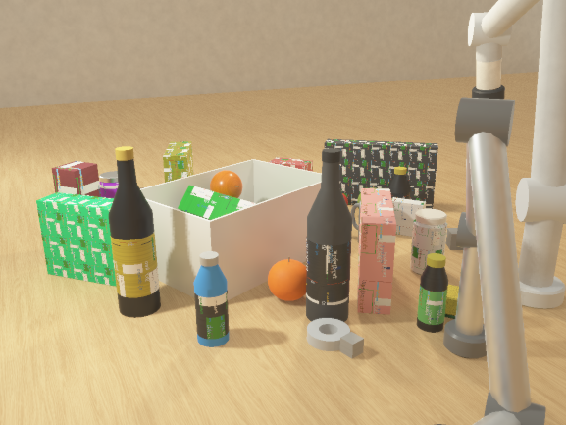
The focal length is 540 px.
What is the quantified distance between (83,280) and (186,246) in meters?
0.26

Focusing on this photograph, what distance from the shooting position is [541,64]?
942 millimetres

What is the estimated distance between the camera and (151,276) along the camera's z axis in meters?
0.95

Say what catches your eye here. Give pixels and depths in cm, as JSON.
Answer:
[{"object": "cube", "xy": [351, 345], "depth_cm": 83.5}, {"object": "bottle", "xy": [211, 302], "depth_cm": 84.2}, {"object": "box", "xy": [380, 165], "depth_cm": 148.8}]

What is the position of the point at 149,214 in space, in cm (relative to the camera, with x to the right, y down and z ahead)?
(-23.2, 0.4, 92.0)

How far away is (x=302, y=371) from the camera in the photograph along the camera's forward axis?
810 mm

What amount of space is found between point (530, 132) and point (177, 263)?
2.07 metres

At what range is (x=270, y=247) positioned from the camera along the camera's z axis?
1.08 metres

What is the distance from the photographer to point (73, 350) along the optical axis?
85.8 centimetres

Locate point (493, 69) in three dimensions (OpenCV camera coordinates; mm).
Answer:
(520, -354, 1340)

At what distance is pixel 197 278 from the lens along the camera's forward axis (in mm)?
845

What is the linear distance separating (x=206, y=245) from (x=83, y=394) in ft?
1.04

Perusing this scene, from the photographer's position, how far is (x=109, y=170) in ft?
6.34

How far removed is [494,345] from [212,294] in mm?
418

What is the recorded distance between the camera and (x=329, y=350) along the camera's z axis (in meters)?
0.86
